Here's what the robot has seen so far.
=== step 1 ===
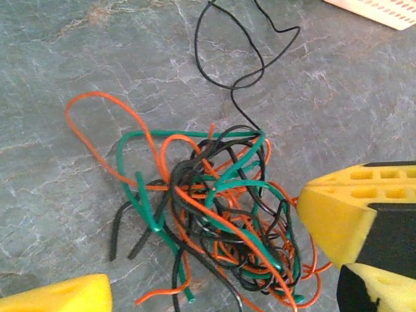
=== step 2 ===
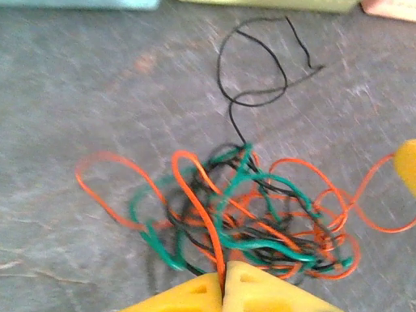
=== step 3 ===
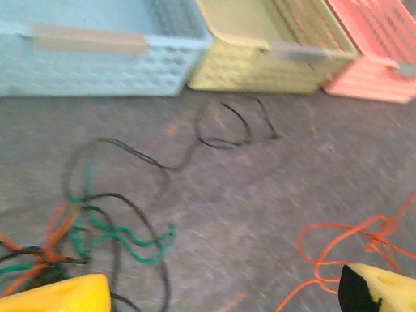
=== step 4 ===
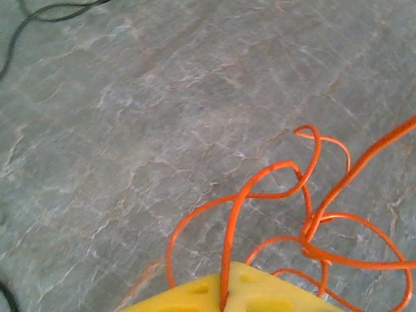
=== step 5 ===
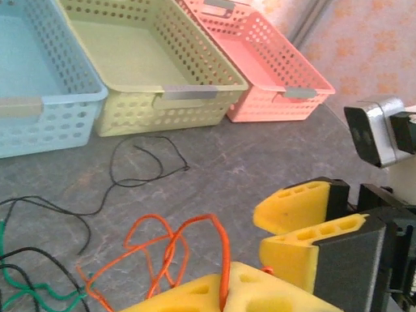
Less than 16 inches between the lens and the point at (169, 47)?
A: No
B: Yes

A: No

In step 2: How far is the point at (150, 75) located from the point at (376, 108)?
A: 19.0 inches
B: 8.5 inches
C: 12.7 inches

B: 8.5 inches

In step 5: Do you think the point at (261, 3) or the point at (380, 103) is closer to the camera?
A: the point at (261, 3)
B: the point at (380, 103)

B: the point at (380, 103)

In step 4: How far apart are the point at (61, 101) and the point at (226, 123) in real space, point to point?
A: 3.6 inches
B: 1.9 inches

A: 3.6 inches

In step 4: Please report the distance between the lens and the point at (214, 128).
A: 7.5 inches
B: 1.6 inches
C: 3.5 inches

A: 7.5 inches

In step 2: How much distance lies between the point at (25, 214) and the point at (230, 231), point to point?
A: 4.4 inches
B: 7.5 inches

A: 4.4 inches

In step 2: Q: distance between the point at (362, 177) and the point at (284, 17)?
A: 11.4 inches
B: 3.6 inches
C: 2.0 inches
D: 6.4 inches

D: 6.4 inches

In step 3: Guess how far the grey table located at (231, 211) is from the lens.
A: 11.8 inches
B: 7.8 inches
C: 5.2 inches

A: 11.8 inches

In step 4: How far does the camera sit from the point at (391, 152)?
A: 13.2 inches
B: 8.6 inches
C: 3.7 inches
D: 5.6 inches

B: 8.6 inches

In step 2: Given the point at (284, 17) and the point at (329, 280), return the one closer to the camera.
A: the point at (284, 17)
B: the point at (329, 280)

B: the point at (329, 280)

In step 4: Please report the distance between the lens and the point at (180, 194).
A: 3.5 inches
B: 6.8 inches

B: 6.8 inches

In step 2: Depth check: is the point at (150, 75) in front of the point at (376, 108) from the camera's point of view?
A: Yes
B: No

A: Yes

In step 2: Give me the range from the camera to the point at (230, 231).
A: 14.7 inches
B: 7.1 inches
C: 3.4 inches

B: 7.1 inches

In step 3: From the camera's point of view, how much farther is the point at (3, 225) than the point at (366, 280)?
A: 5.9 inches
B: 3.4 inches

A: 5.9 inches

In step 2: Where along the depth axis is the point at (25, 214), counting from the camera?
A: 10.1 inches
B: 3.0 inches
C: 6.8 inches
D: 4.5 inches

C: 6.8 inches

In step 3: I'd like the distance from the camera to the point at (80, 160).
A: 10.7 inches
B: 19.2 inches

A: 10.7 inches

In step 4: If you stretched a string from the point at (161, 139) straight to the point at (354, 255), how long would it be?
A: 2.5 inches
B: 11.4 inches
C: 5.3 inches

C: 5.3 inches

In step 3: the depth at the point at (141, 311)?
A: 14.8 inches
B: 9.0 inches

B: 9.0 inches

